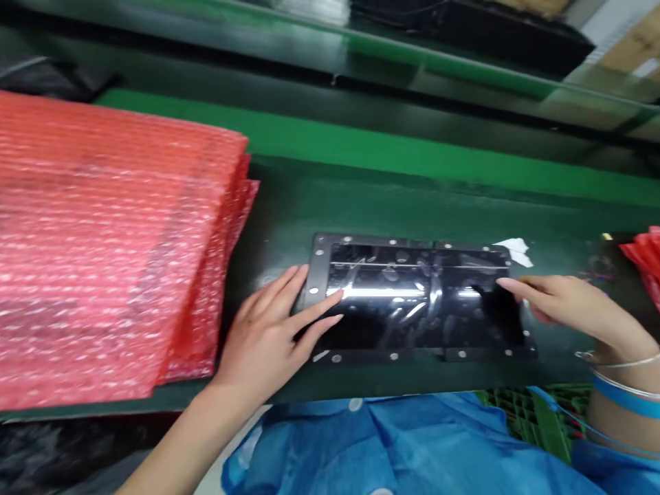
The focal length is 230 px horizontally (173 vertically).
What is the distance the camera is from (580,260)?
312 mm

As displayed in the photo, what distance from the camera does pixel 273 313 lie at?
0.231 metres

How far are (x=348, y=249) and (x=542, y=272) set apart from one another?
0.307 meters

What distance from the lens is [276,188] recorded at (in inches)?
13.78

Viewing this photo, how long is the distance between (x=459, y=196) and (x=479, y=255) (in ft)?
0.461

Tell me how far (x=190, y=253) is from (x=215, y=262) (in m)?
0.035

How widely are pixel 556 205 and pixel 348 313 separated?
17.63 inches

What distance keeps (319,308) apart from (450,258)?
0.591 feet

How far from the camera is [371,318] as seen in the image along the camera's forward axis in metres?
0.250

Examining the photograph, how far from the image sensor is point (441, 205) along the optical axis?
0.328m

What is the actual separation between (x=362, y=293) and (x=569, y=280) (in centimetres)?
22.6

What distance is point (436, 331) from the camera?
240mm

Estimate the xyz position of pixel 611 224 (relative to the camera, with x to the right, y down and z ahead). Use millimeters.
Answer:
(536, -58, 337)

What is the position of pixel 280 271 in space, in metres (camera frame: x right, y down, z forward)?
(-0.058, 0.039, 0.303)

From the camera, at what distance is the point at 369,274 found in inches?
10.74

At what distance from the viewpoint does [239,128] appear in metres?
0.409

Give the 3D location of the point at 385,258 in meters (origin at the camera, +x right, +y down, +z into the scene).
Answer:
(0.069, 0.019, 0.280)

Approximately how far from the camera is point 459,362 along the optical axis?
0.238 meters
